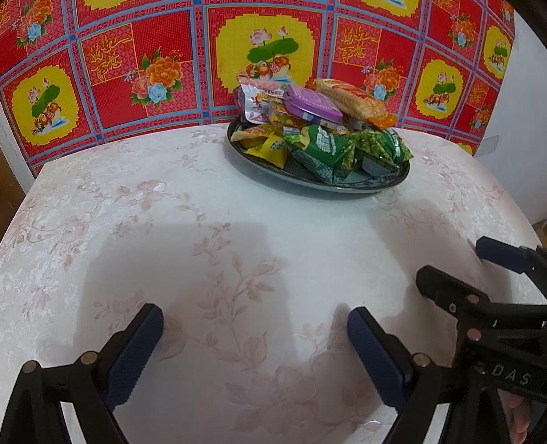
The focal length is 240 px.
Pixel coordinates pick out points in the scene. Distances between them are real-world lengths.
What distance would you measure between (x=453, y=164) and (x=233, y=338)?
0.328m

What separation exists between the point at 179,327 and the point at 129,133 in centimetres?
26.5

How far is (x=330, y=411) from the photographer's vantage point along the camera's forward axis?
81 millimetres

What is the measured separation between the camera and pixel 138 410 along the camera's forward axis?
0.071 metres

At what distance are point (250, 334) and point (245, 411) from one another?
38mm

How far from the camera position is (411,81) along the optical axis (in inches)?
10.79

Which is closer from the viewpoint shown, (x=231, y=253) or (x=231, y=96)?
(x=231, y=253)

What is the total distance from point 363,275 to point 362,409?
0.076 m

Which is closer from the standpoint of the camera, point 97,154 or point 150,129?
point 97,154

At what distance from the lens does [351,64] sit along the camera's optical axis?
25.2 cm

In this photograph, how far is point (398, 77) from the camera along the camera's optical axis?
268mm

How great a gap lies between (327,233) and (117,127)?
0.917 ft

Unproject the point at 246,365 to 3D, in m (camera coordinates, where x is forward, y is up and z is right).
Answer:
(0.094, -0.065, -0.011)

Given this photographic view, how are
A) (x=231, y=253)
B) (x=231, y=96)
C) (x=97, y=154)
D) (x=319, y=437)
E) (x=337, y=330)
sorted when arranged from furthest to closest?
(x=231, y=96), (x=97, y=154), (x=231, y=253), (x=337, y=330), (x=319, y=437)

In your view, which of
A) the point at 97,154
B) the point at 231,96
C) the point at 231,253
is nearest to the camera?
the point at 231,253

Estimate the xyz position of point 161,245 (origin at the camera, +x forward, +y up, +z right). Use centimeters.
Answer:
(13.7, -1.4, -6.9)

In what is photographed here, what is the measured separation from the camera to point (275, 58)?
235 mm

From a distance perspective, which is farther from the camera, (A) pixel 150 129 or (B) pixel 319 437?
(A) pixel 150 129

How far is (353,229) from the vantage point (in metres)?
0.158

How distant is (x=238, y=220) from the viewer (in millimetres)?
156

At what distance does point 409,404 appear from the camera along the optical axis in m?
0.044

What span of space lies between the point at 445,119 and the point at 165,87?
1.485 ft

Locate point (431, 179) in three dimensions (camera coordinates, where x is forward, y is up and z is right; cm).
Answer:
(21.7, 4.9, 17.1)
